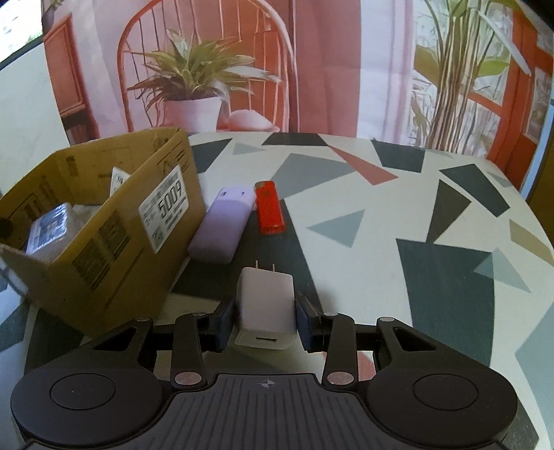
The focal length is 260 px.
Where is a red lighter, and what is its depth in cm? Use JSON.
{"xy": [270, 214], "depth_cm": 25.7}
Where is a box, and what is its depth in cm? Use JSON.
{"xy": [116, 274], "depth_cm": 13.3}
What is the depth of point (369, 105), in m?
0.39
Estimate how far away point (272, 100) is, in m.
0.44
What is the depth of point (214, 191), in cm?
31.7
